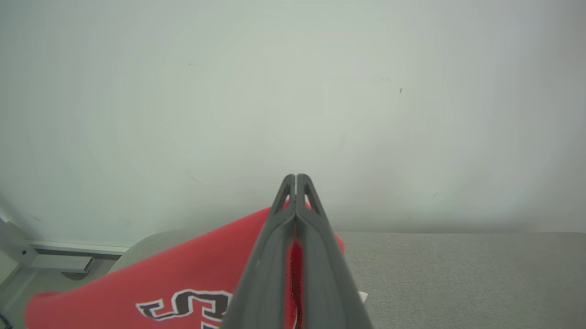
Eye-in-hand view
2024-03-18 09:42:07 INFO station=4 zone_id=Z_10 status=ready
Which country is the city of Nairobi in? Nairobi is in Kenya.
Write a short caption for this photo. A grey gripper reaches over a piece of cloth in front of a plain pale wall.
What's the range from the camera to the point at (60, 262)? 0.558 m.
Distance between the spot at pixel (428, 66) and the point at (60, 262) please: 0.953 m.
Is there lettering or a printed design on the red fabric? Yes, there is.
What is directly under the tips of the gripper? The red cloth
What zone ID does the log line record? The log line records the zone ID Z_10.
